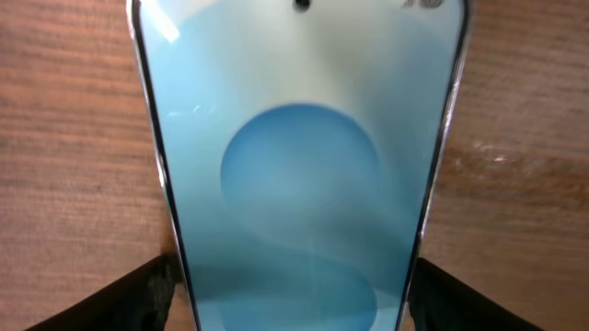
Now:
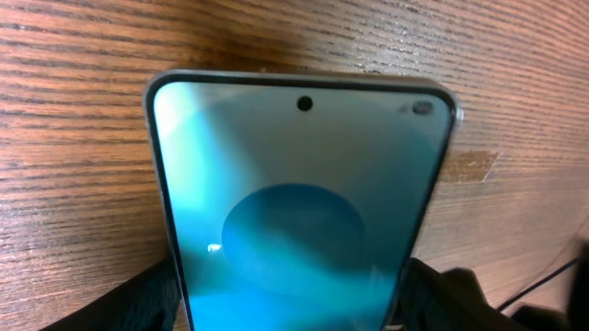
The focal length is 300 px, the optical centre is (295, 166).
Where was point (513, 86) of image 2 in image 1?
out of view
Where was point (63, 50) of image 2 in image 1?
out of view
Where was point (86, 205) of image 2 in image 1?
[96, 155]
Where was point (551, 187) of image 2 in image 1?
out of view
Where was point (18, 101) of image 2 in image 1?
[39, 45]
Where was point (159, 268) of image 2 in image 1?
on the gripper
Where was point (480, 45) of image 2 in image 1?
out of view
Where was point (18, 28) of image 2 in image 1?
out of view
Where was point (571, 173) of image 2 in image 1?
out of view
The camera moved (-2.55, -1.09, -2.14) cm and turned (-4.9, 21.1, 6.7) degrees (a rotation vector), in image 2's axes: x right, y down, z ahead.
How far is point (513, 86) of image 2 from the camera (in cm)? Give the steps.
Match in image 1: out of view, so can't triangulate
Estimated depth: about 13.1 cm
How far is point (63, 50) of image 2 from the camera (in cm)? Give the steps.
Match in image 1: out of view, so can't triangulate
Estimated depth: about 6.1 cm
